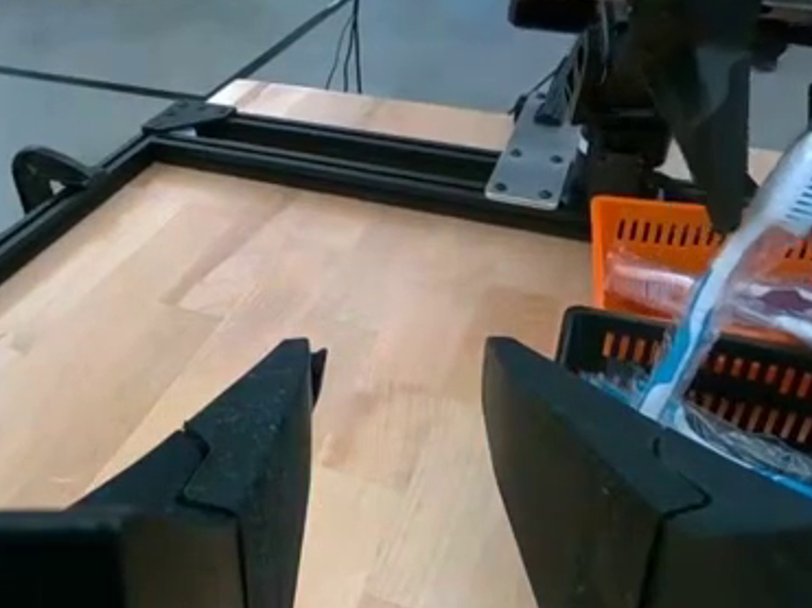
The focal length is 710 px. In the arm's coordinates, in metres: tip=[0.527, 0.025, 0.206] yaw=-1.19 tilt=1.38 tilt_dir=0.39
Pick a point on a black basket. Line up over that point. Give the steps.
Black basket: pixel (791, 396)
Spot straight below the gripper: below the picture
Gap right in the picture ≈ 0.190 m
Gap up in the picture ≈ 0.146 m
Picture right, in the arm's axes = (cos(yaw), sin(yaw)) = (cos(-1.19), sin(-1.19)) = (0.372, -0.928)
Picture up, in the arm's axes = (-sin(yaw), cos(yaw)) = (0.928, 0.372)
Move = gap right × picture right + gap up × picture up = 0.190 × (0.372, -0.928) + 0.146 × (0.928, 0.372) = (0.206, -0.122) m
New position = tip + move = (0.527, 0.025) + (0.206, -0.122) = (0.733, -0.097) m
Distance to move = √(0.206² + (-0.122)²) = 0.239 m
Already lined up (within 0.02 m)? 0.239 ≥ 0.02, so no
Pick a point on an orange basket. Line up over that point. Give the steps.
Orange basket: pixel (655, 230)
Spot straight below the gripper: below the picture
Gap right in the picture ≈ 0.176 m
Gap up in the picture ≈ 0.270 m
Picture right, in the arm's axes = (cos(yaw), sin(yaw)) = (cos(-1.19), sin(-1.19)) = (0.372, -0.928)
Picture up, in the arm's axes = (-sin(yaw), cos(yaw)) = (0.928, 0.372)
Move = gap right × picture right + gap up × picture up = 0.176 × (0.372, -0.928) + 0.270 × (0.928, 0.372) = (0.316, -0.063) m
New position = tip + move = (0.527, 0.025) + (0.316, -0.063) = (0.843, -0.038) m
Distance to move = √(0.316² + (-0.063)²) = 0.322 m
Already lined up (within 0.02 m)? 0.322 ≥ 0.02, so no
